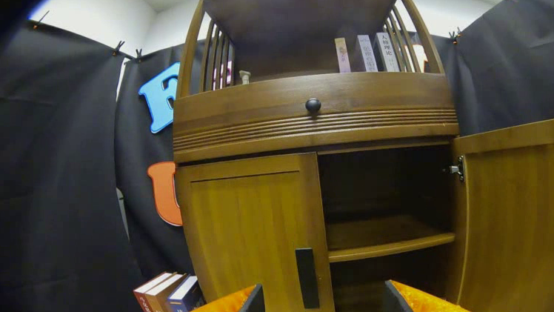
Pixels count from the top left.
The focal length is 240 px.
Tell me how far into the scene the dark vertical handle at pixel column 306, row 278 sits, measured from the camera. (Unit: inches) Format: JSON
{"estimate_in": 13.8}
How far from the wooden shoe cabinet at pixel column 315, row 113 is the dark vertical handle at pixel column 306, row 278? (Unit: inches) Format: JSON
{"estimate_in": 12.6}
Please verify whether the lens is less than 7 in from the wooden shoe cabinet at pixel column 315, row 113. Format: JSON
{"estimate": false}
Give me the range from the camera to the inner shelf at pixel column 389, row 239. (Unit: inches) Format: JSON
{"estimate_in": 16.1}
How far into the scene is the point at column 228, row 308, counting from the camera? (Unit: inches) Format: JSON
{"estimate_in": 4.1}
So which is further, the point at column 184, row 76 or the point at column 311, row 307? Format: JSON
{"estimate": "point at column 184, row 76"}
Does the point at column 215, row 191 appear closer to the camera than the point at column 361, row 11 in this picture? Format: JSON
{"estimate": true}
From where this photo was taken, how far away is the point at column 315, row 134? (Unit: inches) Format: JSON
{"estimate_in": 15.2}
